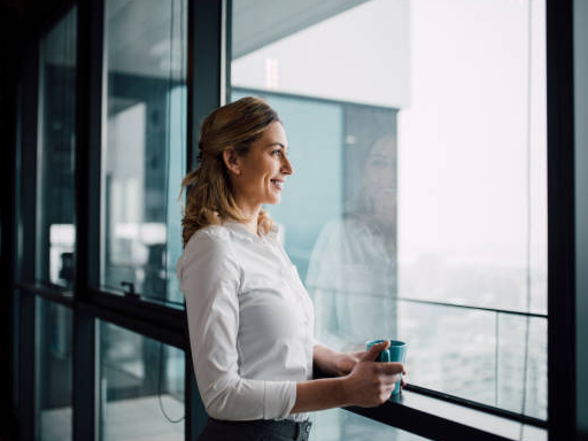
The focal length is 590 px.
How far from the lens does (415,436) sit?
1451 millimetres

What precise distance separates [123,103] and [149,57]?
0.34 meters

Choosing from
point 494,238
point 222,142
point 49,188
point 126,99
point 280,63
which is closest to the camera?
point 222,142

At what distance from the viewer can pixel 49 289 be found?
11.8 feet

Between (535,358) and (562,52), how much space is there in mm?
678

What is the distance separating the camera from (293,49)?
2365 millimetres

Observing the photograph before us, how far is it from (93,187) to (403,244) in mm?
1627

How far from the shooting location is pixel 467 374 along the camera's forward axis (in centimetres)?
207

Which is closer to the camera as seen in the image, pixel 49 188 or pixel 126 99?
pixel 126 99

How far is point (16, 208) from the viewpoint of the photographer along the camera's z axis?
4.37 m

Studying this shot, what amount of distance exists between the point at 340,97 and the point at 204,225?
1090mm

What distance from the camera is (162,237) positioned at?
2496mm

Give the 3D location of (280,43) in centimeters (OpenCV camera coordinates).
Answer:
(-5, -72, 237)

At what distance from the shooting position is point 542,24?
129 centimetres

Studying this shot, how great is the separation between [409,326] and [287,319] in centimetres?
135

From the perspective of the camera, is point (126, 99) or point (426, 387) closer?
point (426, 387)

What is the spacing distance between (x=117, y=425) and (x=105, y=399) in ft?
0.61

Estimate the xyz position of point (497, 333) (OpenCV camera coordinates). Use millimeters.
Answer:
(724, 402, 2118)

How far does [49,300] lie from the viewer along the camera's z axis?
3.38 meters

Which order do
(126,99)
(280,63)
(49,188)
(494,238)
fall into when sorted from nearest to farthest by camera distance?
(494,238), (280,63), (126,99), (49,188)

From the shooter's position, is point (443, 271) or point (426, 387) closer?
point (426, 387)

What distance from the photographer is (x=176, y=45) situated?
2.30 m

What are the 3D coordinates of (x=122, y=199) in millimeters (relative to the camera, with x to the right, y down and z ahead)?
(-840, -104, 2850)
